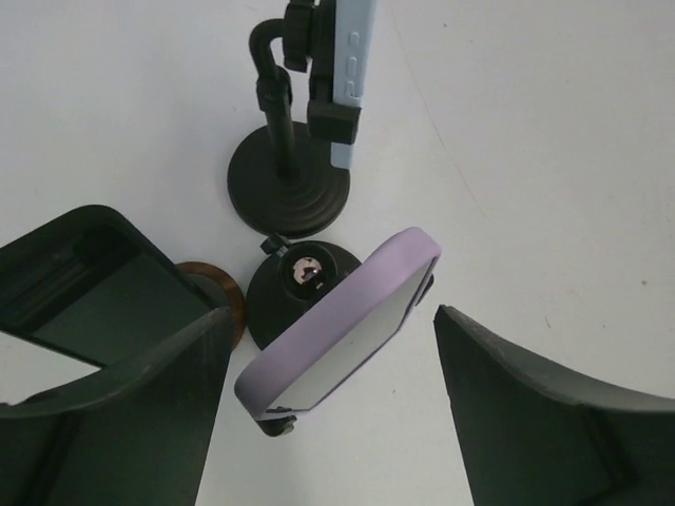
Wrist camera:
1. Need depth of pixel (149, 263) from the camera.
21.0 centimetres
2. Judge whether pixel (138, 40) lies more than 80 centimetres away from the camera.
no
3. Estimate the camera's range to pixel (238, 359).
34.4 centimetres
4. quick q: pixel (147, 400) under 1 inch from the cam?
no
